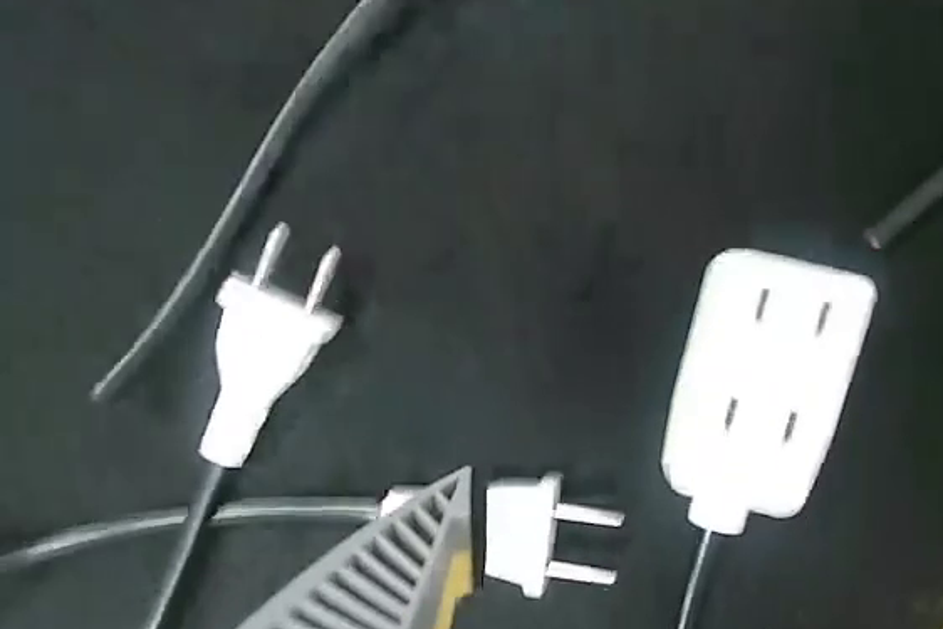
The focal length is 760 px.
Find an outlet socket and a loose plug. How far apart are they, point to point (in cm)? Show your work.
Outlet socket: pixel (771, 374), depth ≈ 14.5 cm
Loose plug: pixel (534, 539), depth ≈ 16.2 cm
Difference across the image ≈ 5.7 cm
Depth difference = 16.2 − 14.5 = 1.7 cm
Distance = √(difference across the image² + depth difference²) = √(5.7² + 1.7²) = 5.9 cm
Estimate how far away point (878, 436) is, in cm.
16.4
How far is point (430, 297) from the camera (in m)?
0.168
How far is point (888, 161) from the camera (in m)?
0.161
